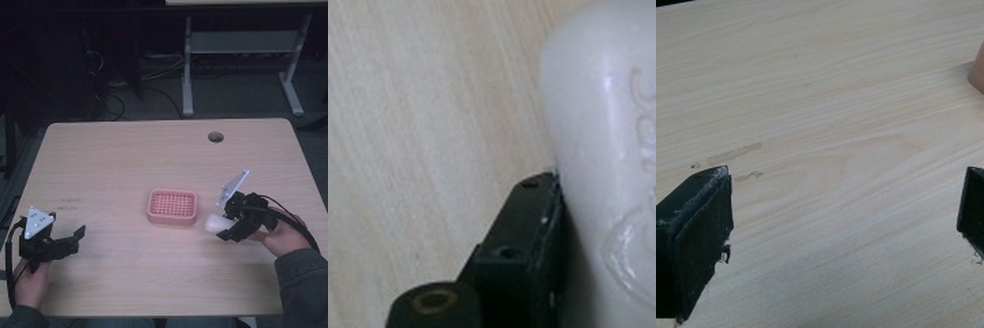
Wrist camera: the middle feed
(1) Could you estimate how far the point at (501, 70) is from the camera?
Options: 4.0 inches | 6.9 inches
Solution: 6.9 inches
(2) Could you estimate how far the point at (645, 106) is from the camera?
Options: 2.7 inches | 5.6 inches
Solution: 2.7 inches
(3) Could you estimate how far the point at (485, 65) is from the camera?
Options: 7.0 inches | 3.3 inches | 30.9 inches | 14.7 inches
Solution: 7.0 inches
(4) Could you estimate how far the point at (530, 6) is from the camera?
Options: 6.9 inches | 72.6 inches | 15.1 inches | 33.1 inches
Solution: 6.9 inches
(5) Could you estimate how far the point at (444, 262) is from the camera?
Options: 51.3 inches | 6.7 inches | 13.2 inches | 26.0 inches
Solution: 6.7 inches
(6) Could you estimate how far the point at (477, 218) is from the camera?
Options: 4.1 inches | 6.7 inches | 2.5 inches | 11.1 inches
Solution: 6.7 inches
